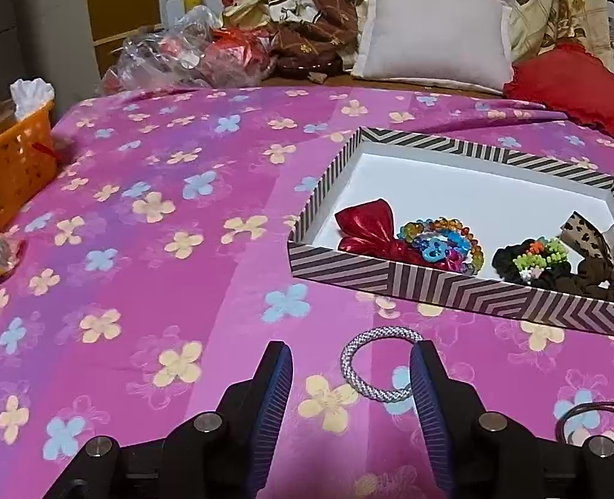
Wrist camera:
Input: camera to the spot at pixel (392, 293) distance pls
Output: 0.271m
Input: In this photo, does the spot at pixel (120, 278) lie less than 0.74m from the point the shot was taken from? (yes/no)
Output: Yes
